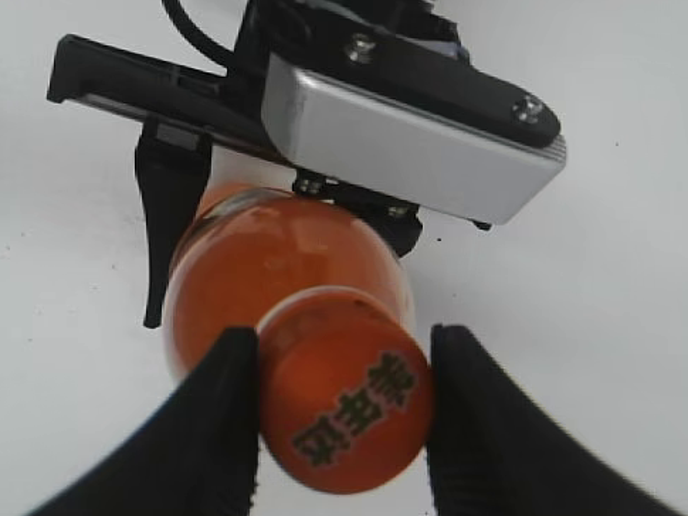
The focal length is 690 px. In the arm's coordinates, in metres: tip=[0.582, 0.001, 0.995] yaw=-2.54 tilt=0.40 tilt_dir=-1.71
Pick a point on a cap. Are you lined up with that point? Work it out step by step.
Cap: pixel (346, 396)
Where the gripper would land: (346, 380)
Offset right in the picture ~ -0.003 m
Offset up in the picture ~ 0.002 m
Picture right, in the arm's axes = (cos(yaw), sin(yaw)) = (cos(-2.54), sin(-2.54)) = (-0.824, -0.566)
Picture up, in the arm's axes = (-sin(yaw), cos(yaw)) = (0.566, -0.824)
Move = offset right * picture right + offset up * picture up = -0.003 * (-0.824, -0.566) + 0.002 * (0.566, -0.824) = (0.004, 0.000) m
New position = tip + move = (0.582, 0.001) + (0.004, 0.000) = (0.586, 0.001) m
Length of the move = sqrt(0.004**2 + 0.000**2) = 0.004 m
Lined up (within 0.02 m)? 0.004 < 0.02, so yes
